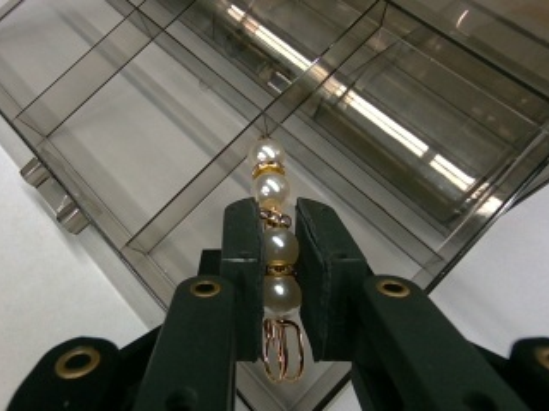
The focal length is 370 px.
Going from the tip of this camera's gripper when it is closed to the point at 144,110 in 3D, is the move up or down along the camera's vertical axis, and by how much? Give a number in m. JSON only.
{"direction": "up", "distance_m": 0.051}

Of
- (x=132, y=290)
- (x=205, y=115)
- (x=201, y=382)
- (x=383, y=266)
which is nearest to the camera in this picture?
(x=201, y=382)

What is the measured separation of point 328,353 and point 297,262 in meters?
0.025

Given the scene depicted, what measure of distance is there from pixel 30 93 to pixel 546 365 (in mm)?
200

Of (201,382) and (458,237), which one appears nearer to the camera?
(201,382)

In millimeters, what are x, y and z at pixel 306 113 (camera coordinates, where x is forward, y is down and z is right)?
(176, -43, 14)

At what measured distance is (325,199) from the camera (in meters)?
0.161

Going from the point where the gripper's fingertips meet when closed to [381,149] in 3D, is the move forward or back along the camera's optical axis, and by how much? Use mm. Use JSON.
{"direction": "forward", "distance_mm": 45}

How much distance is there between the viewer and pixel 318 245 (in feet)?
0.271

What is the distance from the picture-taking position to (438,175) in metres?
0.148

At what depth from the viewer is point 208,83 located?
0.184 m

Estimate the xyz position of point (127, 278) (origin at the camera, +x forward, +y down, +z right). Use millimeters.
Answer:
(130, 26, -53)

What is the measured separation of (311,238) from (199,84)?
0.126m

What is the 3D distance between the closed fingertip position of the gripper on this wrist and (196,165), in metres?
0.061

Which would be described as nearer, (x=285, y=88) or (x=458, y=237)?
(x=458, y=237)

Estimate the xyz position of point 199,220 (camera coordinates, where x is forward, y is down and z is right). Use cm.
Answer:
(14.6, 0.6, -3.0)

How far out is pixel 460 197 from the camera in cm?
14.6

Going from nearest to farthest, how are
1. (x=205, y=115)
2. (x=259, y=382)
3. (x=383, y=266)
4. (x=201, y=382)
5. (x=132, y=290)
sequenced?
(x=201, y=382)
(x=259, y=382)
(x=132, y=290)
(x=383, y=266)
(x=205, y=115)

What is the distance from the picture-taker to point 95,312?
12.2 cm

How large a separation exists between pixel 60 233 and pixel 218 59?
0.119 m

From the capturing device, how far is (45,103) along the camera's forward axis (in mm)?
161

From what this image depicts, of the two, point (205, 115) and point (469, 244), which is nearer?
point (469, 244)

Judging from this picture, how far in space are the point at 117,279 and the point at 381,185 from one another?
116 mm

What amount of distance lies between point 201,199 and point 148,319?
0.051 metres

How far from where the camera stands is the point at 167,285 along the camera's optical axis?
13.1 cm

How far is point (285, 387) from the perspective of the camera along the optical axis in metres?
0.103

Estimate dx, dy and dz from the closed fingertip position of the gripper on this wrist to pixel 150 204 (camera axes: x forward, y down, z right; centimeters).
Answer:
(3.3, -0.7, -4.9)
